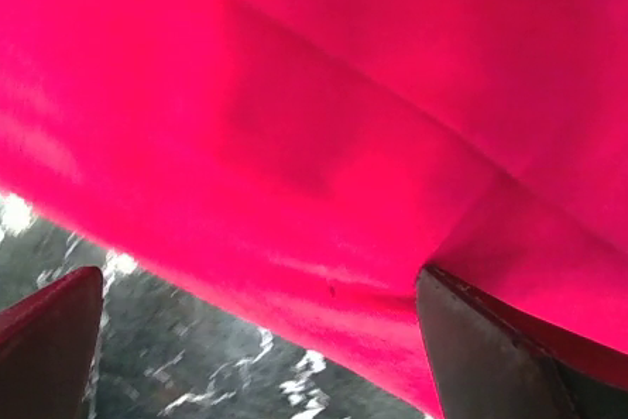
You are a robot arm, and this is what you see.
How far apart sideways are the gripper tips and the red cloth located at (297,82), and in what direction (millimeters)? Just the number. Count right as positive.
9
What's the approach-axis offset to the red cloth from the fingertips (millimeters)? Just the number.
17
